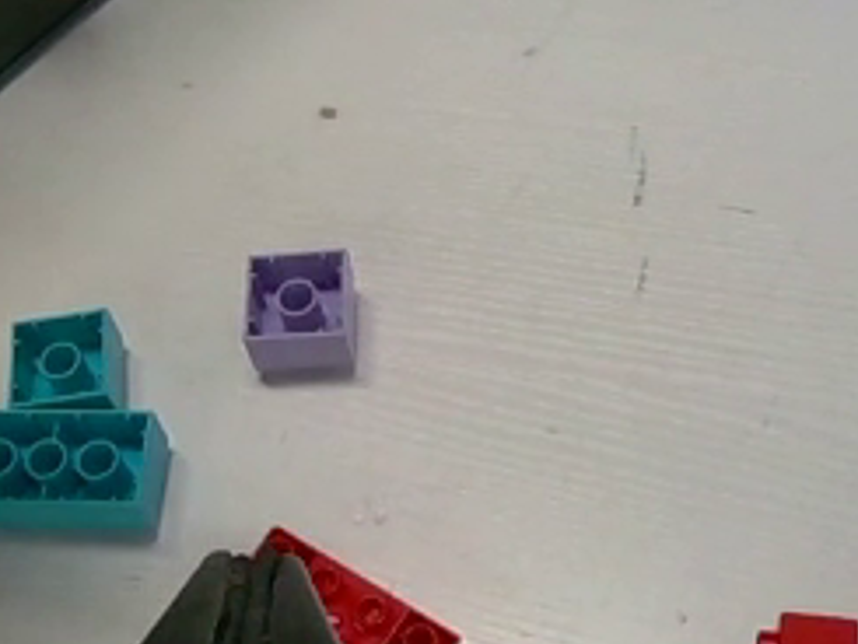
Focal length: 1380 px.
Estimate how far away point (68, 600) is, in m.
0.41
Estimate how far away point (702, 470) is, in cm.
39.7
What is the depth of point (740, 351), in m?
0.41
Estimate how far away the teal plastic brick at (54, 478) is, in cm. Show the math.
True size ≈ 3.7 cm
Edges: (54, 411), (54, 533)
Size in the image = 533 − 411 = 122 px
Distance = focal length × true size / size in the image = 1380 × 3.7 / 122 = 41.9 cm
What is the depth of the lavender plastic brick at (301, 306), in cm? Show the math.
True size ≈ 3.9 cm
Edges: (301, 253), (301, 376)
Size in the image = 376 − 253 = 123 px
Distance = focal length × true size / size in the image = 1380 × 3.9 / 123 = 43.8 cm
